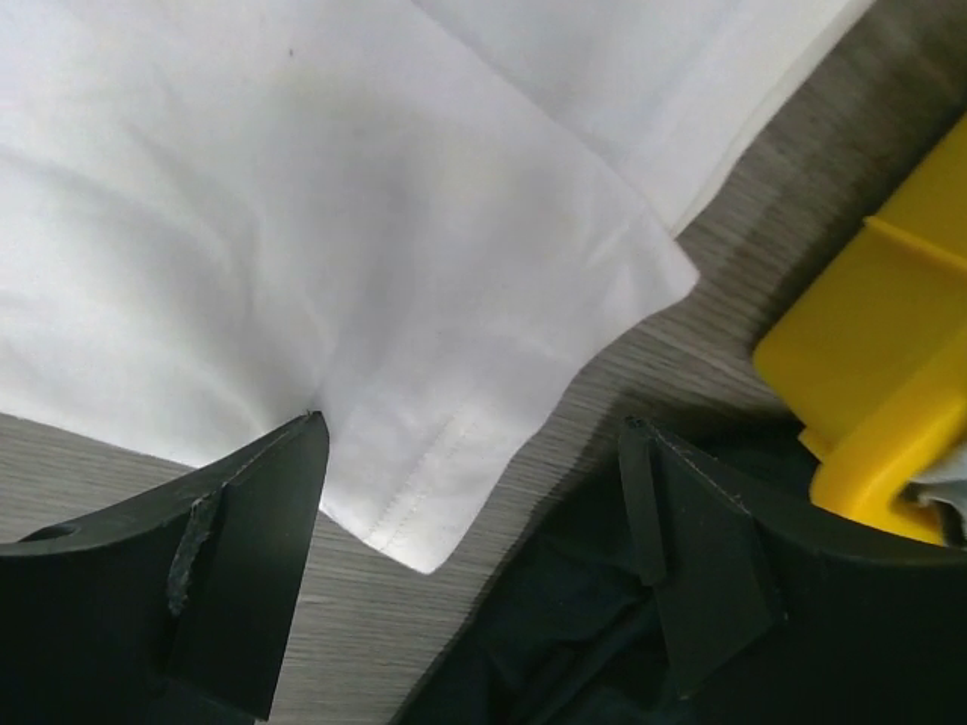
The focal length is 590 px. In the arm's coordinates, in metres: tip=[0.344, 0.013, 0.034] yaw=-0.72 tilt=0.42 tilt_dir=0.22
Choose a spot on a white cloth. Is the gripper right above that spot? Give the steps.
White cloth: at (384, 215)
Spot straight below the gripper: (463, 406)
Gap right in the picture ≈ -0.016 m
Gap up in the picture ≈ 0.052 m
Picture right, in the arm's axes = (cos(yaw), sin(yaw)) = (cos(-0.72), sin(-0.72)) = (0.752, -0.659)
Picture up, in the arm's axes = (-sin(yaw), cos(yaw)) = (0.659, 0.752)
Move = gap right × picture right + gap up × picture up = -0.016 × (0.752, -0.659) + 0.052 × (0.659, 0.752) = (0.022, 0.050) m
Target = tip + move = (0.344, 0.013) + (0.022, 0.050) = (0.366, 0.063) m
Length of the move = √(0.022² + 0.050²) = 0.055 m
Lined up (within 0.02 m)? 0.055 ≥ 0.02, so no
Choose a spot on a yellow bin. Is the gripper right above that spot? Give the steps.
Yellow bin: at (865, 358)
Spot straight below the gripper: (463, 406)
Gap right in the picture ≈ 0.093 m
Gap up in the picture ≈ 0.019 m
Picture right, in the arm's axes = (cos(yaw), sin(yaw)) = (cos(-0.72), sin(-0.72)) = (0.752, -0.659)
Picture up, in the arm's axes = (-sin(yaw), cos(yaw)) = (0.659, 0.752)
Move = gap right × picture right + gap up × picture up = 0.093 × (0.752, -0.659) + 0.019 × (0.659, 0.752) = (0.082, -0.047) m
Target = tip + move = (0.344, 0.013) + (0.082, -0.047) = (0.426, -0.034) m
Length of the move = √(0.082² + (-0.047)²) = 0.095 m
Lined up (within 0.02 m)? 0.095 ≥ 0.02, so no
